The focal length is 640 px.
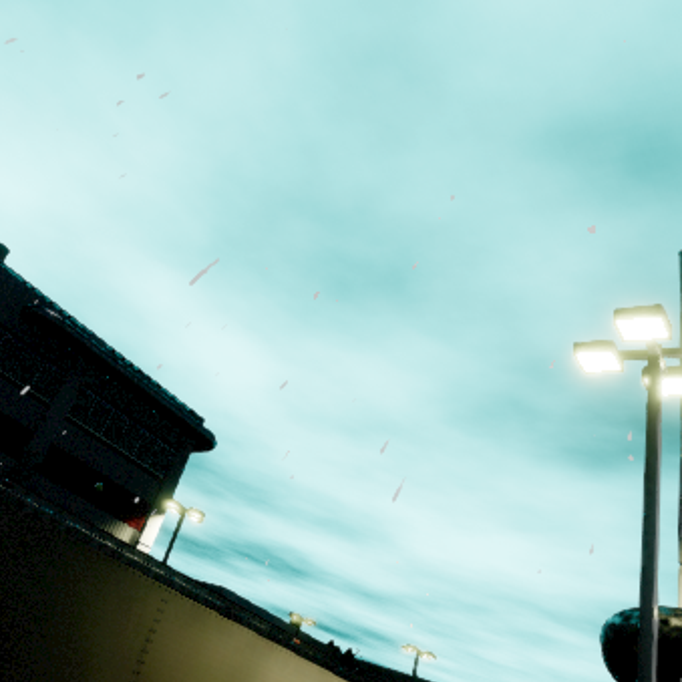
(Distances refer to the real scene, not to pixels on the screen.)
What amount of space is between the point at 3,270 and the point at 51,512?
79.7 feet

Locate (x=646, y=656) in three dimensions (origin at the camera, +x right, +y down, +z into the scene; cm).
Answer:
(385, 410, 940)

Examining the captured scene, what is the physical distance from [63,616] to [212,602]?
2282 millimetres

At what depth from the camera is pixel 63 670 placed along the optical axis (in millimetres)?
6901

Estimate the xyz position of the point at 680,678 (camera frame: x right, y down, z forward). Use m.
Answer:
(5.48, 5.61, 12.11)

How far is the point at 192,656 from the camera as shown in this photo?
8424 mm

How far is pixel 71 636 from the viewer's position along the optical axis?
276 inches

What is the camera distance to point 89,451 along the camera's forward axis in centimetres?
3044

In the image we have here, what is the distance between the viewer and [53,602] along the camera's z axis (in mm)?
6840

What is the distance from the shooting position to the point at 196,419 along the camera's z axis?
3607 cm

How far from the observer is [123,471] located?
32.0m

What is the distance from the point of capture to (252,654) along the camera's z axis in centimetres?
934

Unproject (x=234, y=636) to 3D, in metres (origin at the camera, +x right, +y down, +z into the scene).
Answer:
(-1.59, 4.09, 9.07)

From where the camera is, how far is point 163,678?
26.3 feet
